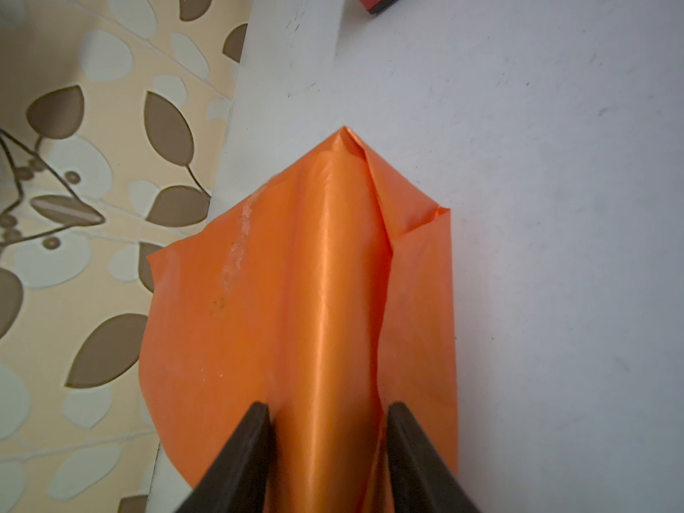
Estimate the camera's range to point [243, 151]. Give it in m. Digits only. 0.419
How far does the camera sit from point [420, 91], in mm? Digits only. 181
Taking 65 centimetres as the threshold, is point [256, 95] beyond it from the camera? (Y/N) N
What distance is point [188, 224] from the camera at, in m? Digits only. 0.481
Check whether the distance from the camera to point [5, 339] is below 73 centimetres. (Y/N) Y
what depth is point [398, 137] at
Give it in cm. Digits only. 18.6
